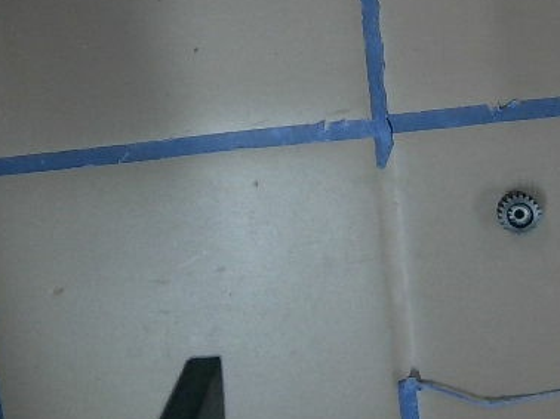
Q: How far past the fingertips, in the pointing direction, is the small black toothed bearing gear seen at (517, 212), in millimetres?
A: 197 millimetres
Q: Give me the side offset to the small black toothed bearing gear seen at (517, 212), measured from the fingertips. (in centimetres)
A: right: 7.9 centimetres
